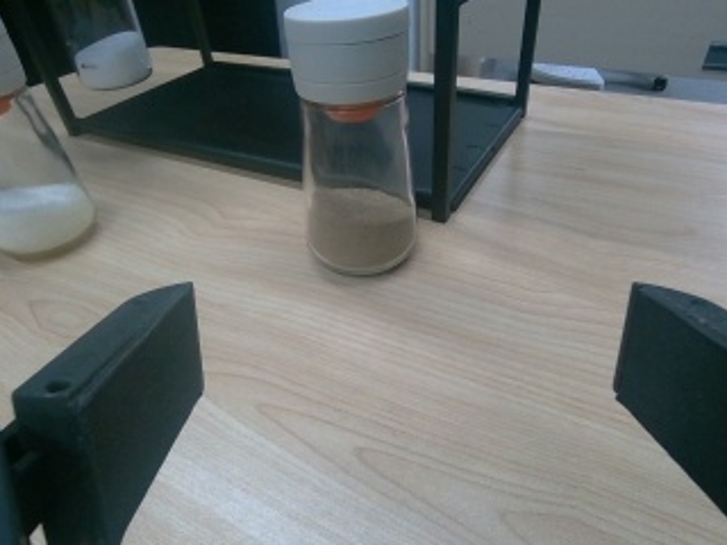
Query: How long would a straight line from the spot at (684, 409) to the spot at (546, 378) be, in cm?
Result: 15.7
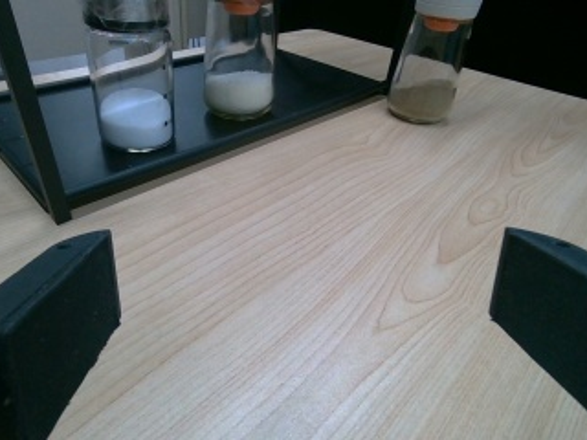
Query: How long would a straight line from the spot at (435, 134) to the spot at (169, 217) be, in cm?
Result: 29.0
